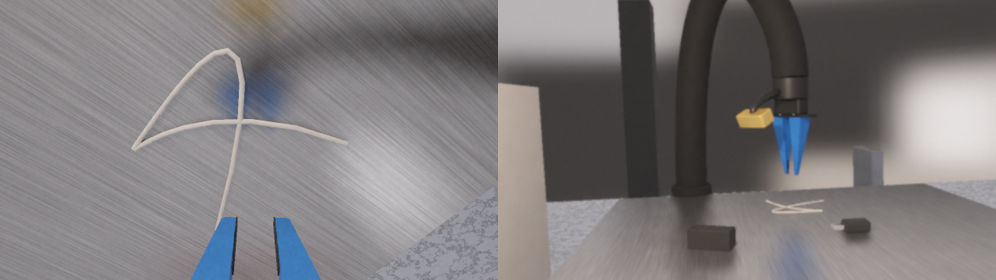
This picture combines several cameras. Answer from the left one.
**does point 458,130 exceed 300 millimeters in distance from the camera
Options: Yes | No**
No

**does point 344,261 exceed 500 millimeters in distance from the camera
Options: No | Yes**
No

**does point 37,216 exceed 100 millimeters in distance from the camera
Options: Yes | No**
Yes

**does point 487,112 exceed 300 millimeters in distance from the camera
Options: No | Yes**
No

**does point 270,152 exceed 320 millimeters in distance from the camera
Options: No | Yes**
No

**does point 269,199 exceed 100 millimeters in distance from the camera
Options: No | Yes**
Yes

